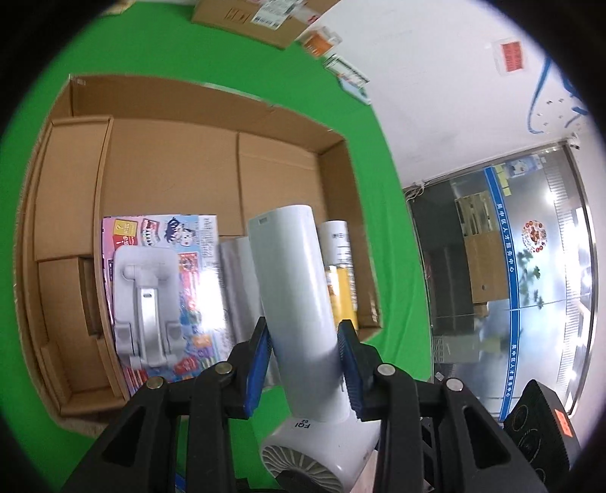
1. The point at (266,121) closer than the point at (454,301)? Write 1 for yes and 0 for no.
1
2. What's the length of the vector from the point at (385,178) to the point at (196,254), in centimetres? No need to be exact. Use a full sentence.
The Euclidean distance from the point at (385,178) to the point at (196,254) measures 57 cm.
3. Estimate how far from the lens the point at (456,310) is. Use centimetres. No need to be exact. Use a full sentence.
Relative to the camera, the point at (456,310) sits at a depth of 202 cm.
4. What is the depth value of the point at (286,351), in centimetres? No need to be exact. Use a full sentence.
The point at (286,351) is at a depth of 10 cm.
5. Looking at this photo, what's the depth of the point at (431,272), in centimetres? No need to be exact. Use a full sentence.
The depth of the point at (431,272) is 223 cm.
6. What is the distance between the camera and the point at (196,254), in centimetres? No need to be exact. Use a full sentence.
The camera sees the point at (196,254) at a depth of 21 cm.
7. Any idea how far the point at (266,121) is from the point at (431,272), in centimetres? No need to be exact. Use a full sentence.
The point at (266,121) and the point at (431,272) sit about 242 cm from each other.
